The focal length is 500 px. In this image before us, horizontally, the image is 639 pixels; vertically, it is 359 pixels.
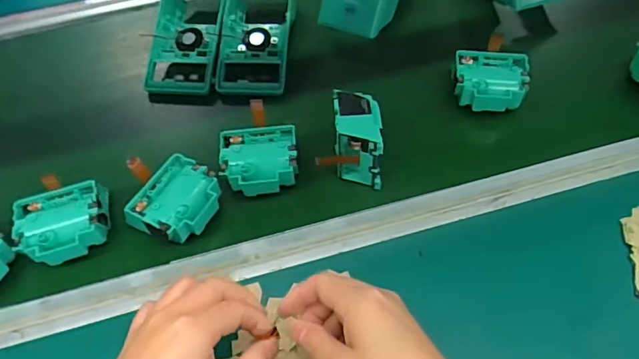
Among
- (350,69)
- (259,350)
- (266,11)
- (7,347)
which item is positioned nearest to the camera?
(259,350)

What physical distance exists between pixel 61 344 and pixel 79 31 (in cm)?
45.9

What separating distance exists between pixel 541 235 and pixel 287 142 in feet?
0.823

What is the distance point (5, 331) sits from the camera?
0.434 metres

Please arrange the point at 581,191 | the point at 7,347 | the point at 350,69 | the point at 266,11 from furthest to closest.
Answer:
the point at 266,11 → the point at 350,69 → the point at 581,191 → the point at 7,347

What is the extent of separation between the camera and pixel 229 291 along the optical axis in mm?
355

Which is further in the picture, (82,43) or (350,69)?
(82,43)

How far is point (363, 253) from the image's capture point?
459mm

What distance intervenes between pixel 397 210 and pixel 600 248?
0.594 ft

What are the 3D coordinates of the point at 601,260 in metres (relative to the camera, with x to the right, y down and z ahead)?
(0.246, 0.071, 0.438)

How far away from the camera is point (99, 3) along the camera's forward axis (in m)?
0.714

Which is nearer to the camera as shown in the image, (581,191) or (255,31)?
(581,191)

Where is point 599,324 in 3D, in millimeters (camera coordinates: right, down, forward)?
(234, 121, 419)

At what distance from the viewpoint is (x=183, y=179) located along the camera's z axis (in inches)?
18.70

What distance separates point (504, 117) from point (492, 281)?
0.196 metres

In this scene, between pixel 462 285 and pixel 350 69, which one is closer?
pixel 462 285

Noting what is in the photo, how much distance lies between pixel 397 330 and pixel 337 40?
0.435 metres

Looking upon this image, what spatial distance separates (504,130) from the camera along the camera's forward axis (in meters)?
0.533

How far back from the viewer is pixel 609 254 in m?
0.441

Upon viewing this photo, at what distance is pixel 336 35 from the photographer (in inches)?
25.51

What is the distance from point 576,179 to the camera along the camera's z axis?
478 millimetres

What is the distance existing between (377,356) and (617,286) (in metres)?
0.256

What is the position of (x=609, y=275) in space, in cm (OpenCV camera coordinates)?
(24.8, 8.2, 42.9)
